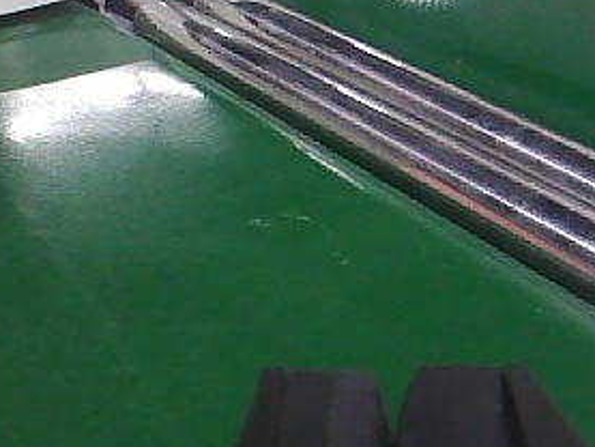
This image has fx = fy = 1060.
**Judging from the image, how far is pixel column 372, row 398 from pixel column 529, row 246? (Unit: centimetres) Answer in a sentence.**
Pixel column 529, row 246 lies at a distance from pixel column 372, row 398 of about 29.9 centimeters.

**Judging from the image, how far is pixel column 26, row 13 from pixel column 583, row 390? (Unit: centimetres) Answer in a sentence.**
Pixel column 583, row 390 lies at a distance from pixel column 26, row 13 of about 40.2 centimeters.

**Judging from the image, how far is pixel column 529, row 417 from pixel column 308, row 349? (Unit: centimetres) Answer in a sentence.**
Pixel column 308, row 349 lies at a distance from pixel column 529, row 417 of about 24.3 centimeters.

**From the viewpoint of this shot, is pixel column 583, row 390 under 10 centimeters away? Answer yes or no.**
No.

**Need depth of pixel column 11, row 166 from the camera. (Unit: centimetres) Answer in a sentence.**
From the viewpoint of this photo, pixel column 11, row 166 is 45.8 centimeters away.

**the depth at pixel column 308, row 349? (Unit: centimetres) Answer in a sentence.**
In this image, the depth of pixel column 308, row 349 is roughly 34.6 centimeters.

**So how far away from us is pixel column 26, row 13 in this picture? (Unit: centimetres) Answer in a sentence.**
The camera's distance to pixel column 26, row 13 comes out to 60.0 centimeters.

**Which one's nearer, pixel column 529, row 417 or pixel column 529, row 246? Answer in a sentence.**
The nearer to the camera, of pixel column 529, row 417 and pixel column 529, row 246, is pixel column 529, row 417.

